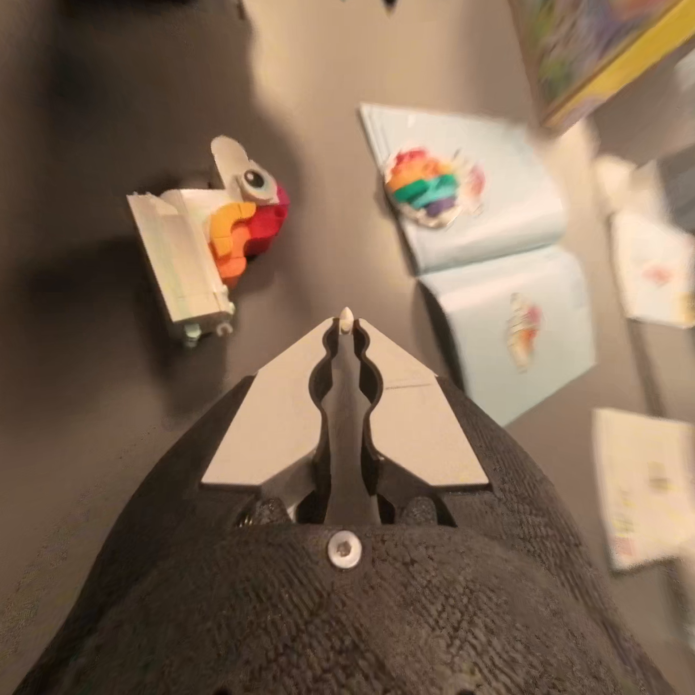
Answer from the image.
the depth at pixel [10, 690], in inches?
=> 3.7 inches
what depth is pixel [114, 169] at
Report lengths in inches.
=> 5.3 inches
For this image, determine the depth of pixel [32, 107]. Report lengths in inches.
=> 4.9 inches
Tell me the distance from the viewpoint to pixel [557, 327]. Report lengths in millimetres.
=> 242 millimetres
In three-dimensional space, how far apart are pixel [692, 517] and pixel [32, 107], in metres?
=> 0.595 metres
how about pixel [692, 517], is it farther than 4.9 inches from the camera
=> Yes
